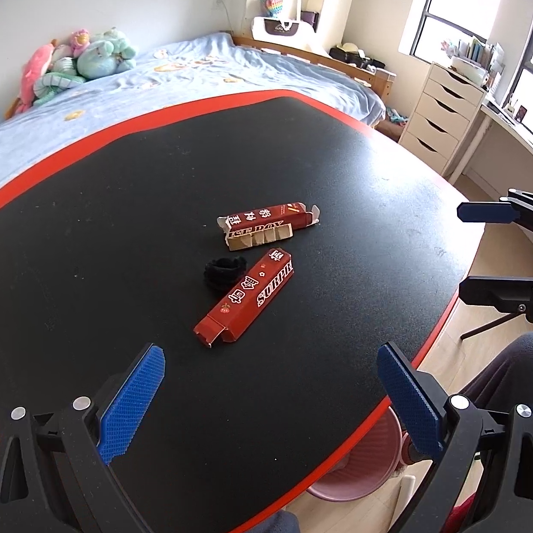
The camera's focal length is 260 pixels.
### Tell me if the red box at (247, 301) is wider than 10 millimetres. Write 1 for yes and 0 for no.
1

